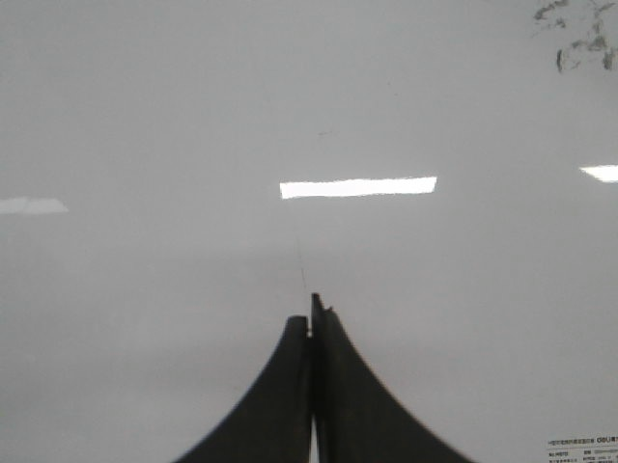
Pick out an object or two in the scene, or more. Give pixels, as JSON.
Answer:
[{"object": "small printed label", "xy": [581, 451]}]

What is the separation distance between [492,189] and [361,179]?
8.3 centimetres

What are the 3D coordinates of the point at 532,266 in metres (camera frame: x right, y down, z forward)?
(0.141, 0.029, 0.299)

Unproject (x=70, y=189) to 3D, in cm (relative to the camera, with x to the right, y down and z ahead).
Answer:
(-15.7, -2.0, 31.9)

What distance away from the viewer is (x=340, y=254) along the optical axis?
305 mm

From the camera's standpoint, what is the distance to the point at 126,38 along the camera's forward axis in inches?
12.67

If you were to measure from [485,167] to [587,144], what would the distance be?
2.59 inches

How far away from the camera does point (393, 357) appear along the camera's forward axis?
0.989ft

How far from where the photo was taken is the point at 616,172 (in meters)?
0.30

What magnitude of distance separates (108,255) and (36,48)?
14.8cm

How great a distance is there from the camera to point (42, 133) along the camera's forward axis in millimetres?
321

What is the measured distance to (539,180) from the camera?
303mm

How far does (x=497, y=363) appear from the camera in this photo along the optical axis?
29.8 centimetres

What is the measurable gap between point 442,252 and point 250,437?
254 mm

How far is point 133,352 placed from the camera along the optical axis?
0.32m
